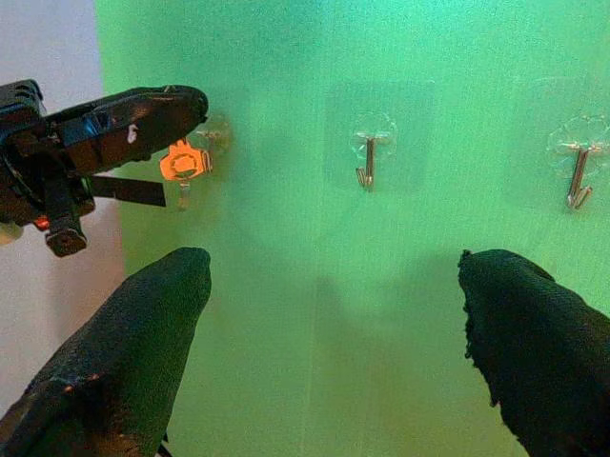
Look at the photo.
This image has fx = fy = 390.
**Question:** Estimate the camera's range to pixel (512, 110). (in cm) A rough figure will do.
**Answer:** 18 centimeters

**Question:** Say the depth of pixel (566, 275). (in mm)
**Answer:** 187 millimeters

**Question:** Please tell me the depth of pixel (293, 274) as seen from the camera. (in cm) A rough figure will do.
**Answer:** 26 centimeters

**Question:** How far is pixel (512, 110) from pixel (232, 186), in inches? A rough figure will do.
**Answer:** 7 inches

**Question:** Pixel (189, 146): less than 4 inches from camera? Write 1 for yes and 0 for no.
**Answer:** 0

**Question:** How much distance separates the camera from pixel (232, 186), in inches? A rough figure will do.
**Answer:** 10 inches

